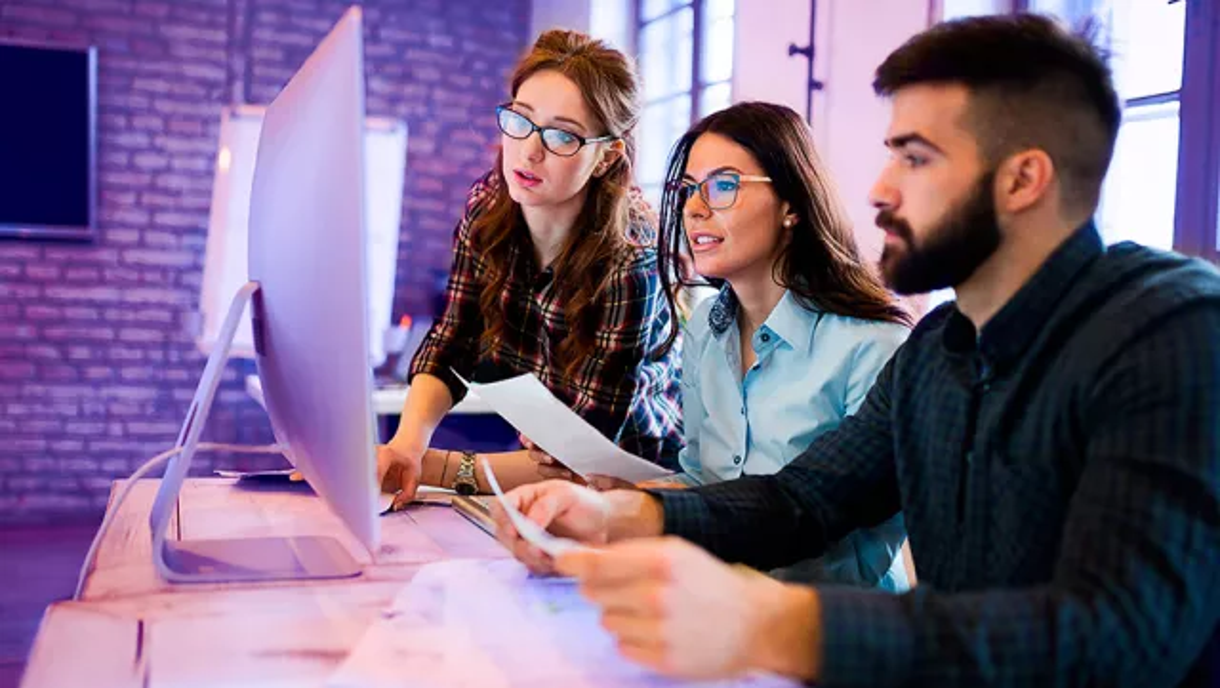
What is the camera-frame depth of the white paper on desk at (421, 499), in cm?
162.3
